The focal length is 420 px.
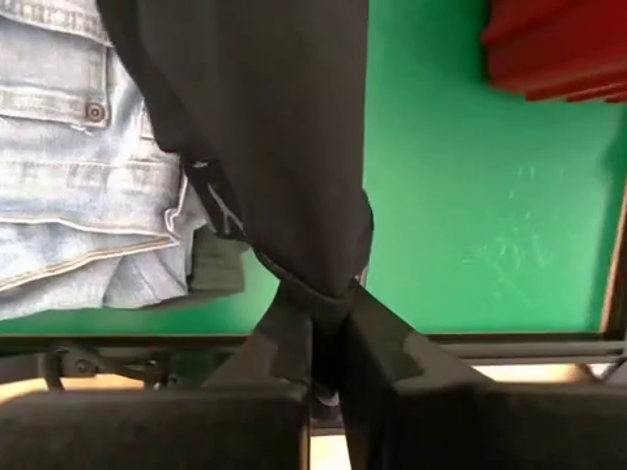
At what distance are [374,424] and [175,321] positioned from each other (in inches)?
9.99

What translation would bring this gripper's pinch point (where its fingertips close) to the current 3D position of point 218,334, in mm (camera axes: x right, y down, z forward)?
(-70, 55, 198)

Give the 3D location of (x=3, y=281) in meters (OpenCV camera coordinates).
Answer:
(-0.160, 0.024, 0.204)

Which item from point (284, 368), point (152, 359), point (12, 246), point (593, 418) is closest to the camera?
point (593, 418)

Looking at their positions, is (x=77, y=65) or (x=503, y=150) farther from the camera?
(x=503, y=150)

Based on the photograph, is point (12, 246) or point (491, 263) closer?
point (12, 246)

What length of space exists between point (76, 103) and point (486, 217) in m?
0.299

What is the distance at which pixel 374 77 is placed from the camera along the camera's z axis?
310 millimetres

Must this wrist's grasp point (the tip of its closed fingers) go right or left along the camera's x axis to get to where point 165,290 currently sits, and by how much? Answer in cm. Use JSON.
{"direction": "left", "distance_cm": 8.9}

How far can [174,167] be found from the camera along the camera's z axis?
22.4 centimetres

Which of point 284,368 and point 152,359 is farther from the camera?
point 152,359

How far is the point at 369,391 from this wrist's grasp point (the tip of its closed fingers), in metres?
0.039

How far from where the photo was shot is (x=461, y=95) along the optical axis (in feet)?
1.079

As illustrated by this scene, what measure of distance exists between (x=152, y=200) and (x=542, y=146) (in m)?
0.302

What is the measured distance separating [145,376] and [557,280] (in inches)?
13.27

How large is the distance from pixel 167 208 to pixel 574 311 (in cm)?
35.0

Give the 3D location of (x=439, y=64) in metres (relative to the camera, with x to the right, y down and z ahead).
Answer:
(0.091, -0.125, 0.321)

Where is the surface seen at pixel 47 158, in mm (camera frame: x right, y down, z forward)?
(-139, -40, 209)

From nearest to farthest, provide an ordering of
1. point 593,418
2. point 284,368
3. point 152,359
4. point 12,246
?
point 593,418 → point 284,368 → point 12,246 → point 152,359

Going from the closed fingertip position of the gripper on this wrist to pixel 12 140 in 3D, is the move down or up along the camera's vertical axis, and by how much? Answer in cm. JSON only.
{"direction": "up", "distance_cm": 6.7}

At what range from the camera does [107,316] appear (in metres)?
0.284

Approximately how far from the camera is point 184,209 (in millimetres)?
233

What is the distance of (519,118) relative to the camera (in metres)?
0.344

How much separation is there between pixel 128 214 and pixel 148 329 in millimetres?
109

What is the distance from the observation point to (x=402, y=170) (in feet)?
1.067

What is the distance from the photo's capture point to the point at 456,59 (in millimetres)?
324

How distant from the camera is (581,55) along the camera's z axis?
24.0 centimetres
